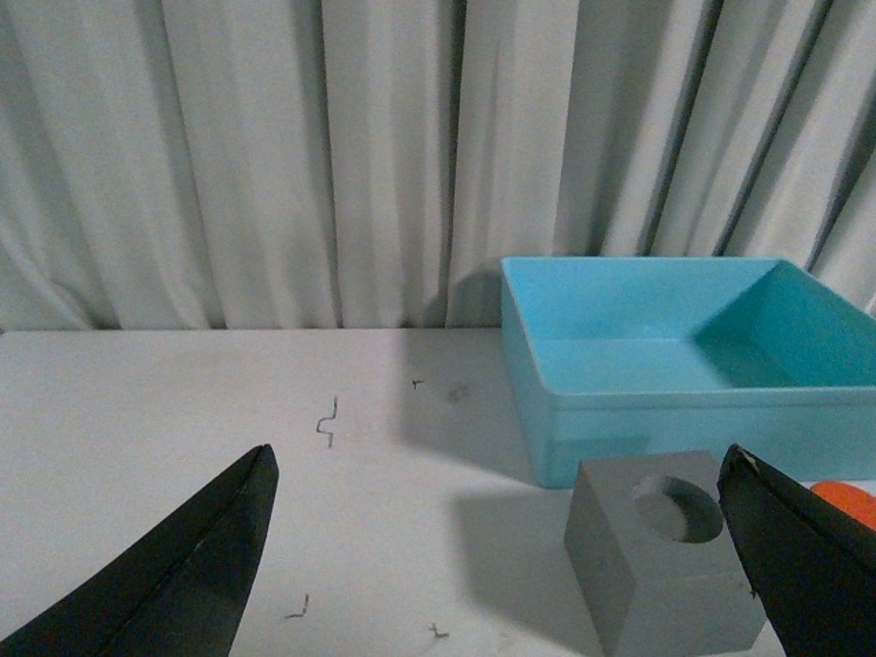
Does pointing the jaws straight at the round-recess cube at (x=657, y=583) require an upward or a downward shift in the gripper camera image? Return JSON.
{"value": "down"}
Please report the left/right offset of the round-recess cube at (x=657, y=583) from the gripper. I need it in m. Roughly is fine. Return JSON. Count right as positive.
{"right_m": 0.10}
How far does the hand have to reach forward to get level with the round-recess cube at (x=657, y=583) in m? Roughly is fine. Return JSON.
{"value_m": 0.10}
